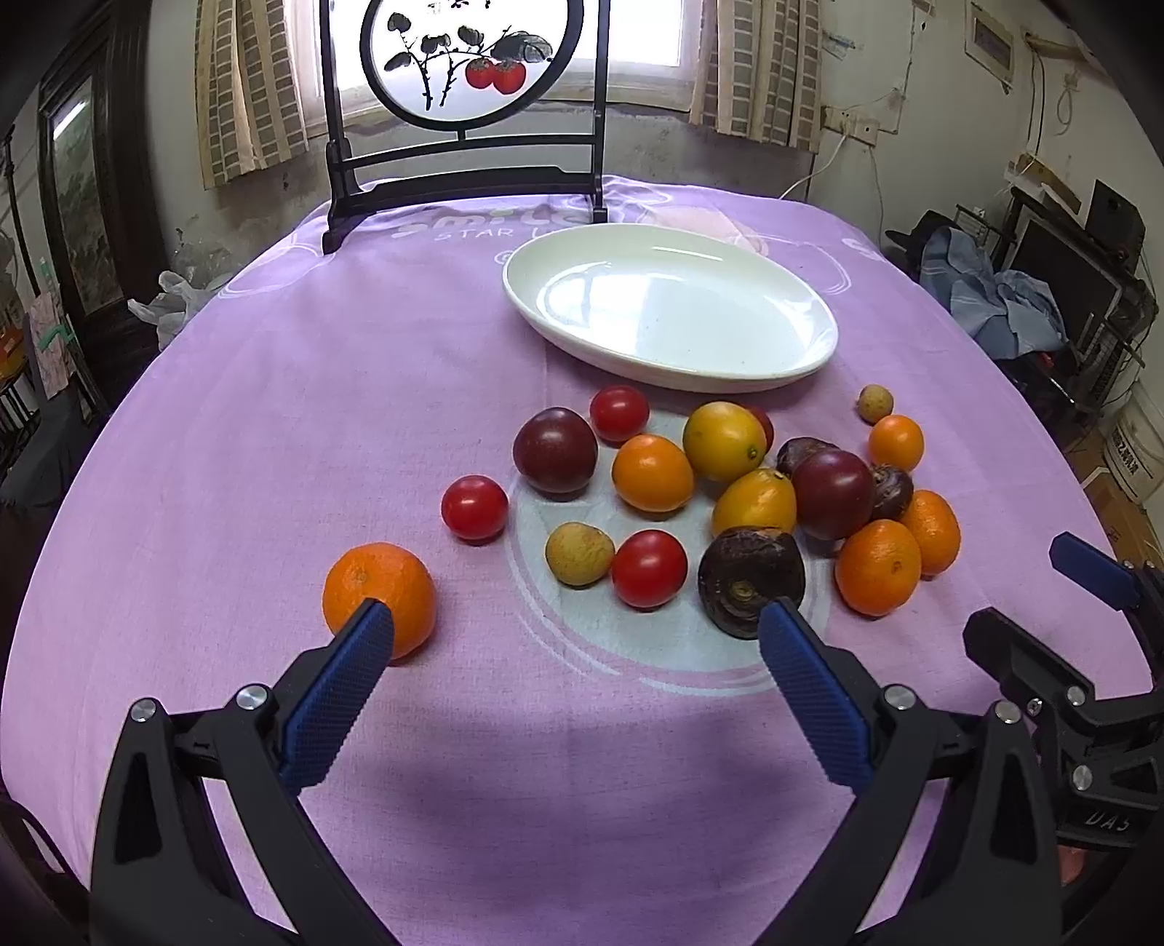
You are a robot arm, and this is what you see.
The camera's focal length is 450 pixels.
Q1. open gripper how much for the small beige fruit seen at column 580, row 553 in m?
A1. 0.026 m

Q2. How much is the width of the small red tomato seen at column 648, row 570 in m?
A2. 0.031 m

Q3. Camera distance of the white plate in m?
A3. 0.326 m

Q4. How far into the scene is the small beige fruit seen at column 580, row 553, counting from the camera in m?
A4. 0.171 m

